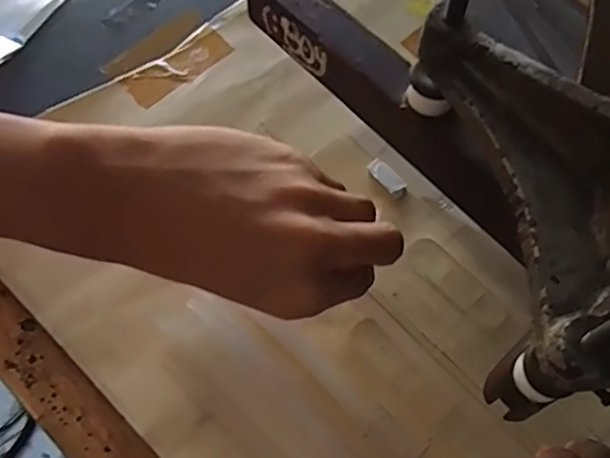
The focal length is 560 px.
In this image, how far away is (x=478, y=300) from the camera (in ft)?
1.01

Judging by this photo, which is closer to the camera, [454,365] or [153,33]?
[454,365]

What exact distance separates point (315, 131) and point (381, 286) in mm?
111

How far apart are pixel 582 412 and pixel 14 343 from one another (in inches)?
11.93

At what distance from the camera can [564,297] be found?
0.613 feet

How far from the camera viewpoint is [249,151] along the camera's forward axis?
23.3 cm

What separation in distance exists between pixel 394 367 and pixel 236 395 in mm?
84

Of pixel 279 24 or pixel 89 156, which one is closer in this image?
pixel 89 156

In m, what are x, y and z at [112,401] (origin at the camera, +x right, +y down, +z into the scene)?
(-0.097, 0.089, 0.292)

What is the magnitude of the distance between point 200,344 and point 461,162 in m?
0.16

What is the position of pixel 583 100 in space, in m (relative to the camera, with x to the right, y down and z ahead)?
(0.099, -0.045, 0.197)

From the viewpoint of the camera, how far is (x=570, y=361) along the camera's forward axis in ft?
0.55

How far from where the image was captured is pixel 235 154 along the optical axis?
23.0 cm

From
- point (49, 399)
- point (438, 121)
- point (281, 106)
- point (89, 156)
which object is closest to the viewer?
point (89, 156)

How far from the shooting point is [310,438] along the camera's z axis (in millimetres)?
277

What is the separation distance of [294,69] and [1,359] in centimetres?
24.0

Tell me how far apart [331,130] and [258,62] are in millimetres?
68

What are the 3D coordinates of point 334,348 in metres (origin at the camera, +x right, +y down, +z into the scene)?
(0.016, 0.064, 0.296)

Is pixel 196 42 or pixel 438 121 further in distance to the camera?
pixel 196 42

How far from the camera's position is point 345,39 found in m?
0.29

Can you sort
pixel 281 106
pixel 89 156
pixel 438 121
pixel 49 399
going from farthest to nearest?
pixel 281 106
pixel 49 399
pixel 438 121
pixel 89 156

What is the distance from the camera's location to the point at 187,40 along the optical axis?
39.8cm

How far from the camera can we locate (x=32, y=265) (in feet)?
1.06
